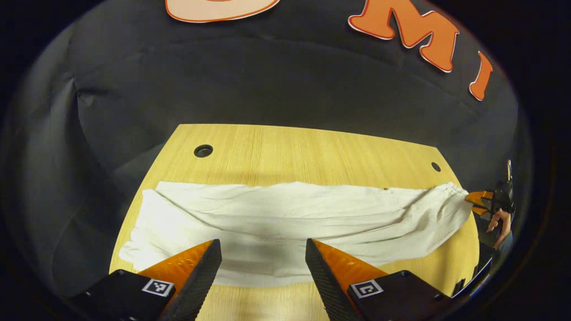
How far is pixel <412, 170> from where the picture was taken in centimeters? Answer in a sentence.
The camera is 49.8 centimetres from pixel <412, 170>.
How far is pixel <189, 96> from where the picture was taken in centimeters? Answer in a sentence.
The camera is 42.0 centimetres from pixel <189, 96>.
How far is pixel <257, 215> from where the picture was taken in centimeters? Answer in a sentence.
The camera is 33.1 centimetres from pixel <257, 215>.
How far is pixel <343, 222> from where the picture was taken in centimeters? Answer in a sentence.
The camera is 33.5 centimetres from pixel <343, 222>.
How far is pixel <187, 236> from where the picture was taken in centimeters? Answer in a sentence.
The camera is 26.6 centimetres from pixel <187, 236>.
